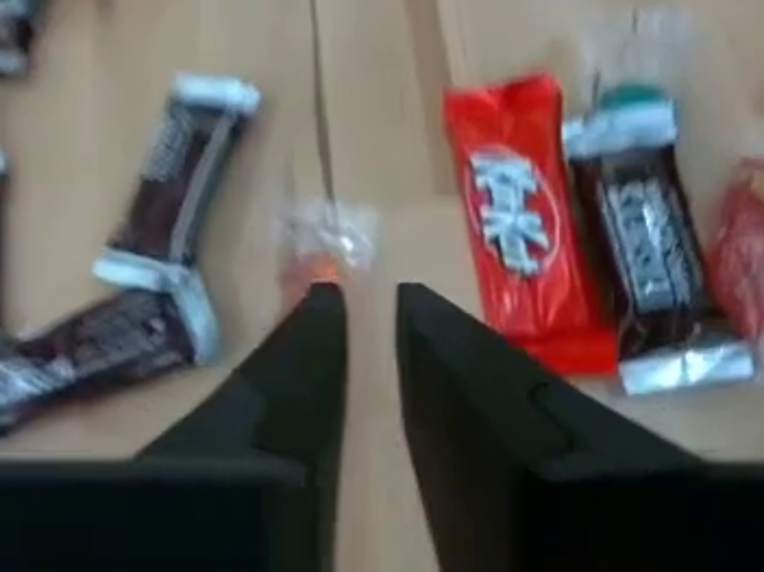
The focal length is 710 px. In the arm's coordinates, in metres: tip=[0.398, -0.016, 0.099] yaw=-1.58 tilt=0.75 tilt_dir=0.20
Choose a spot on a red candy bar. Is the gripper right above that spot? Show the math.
Red candy bar: at (506, 116)
Going straight down, the gripper lands at: (412, 388)
Offset right in the image ≈ 0.033 m
Offset up in the image ≈ 0.078 m
Image right, in the arm's axes = (cos(yaw), sin(yaw)) = (cos(-1.58), sin(-1.58)) = (-0.009, -1.000)
Image up, in the arm's axes = (-sin(yaw), cos(yaw)) = (1.000, -0.009)
Move = offset right × image right + offset up × image up = 0.033 × (-0.009, -1.000) + 0.078 × (1.000, -0.009) = (0.078, -0.034) m
Target = tip + move = (0.398, -0.016) + (0.078, -0.034) = (0.476, -0.050) m
Length of the move = √(0.078² + (-0.034)²) = 0.085 m
Lined up (within 0.02 m)? 0.085 ≥ 0.02, so no
